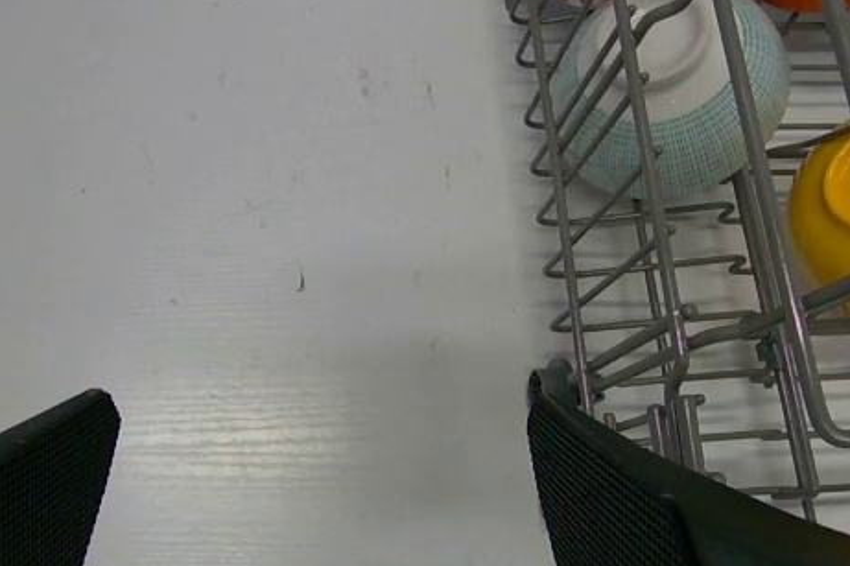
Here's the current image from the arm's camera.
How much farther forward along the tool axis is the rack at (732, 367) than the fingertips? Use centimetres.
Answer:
14.6
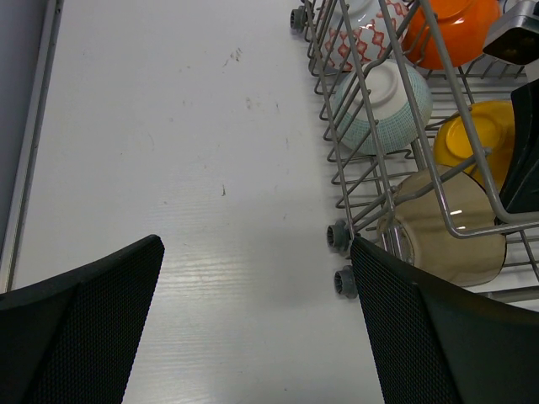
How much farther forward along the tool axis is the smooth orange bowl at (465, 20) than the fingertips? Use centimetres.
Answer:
32.7
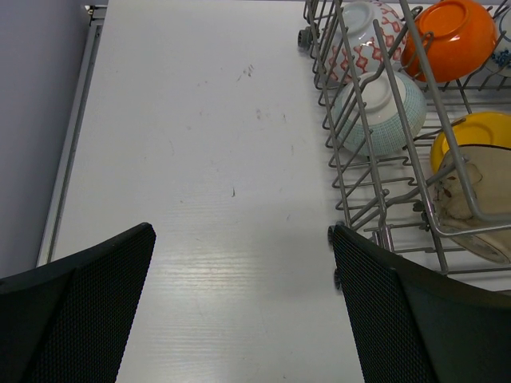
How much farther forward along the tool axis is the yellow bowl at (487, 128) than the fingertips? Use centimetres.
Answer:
18.9
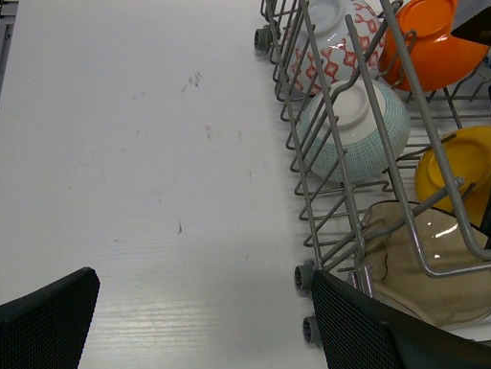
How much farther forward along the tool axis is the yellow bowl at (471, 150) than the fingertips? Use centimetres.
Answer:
19.5
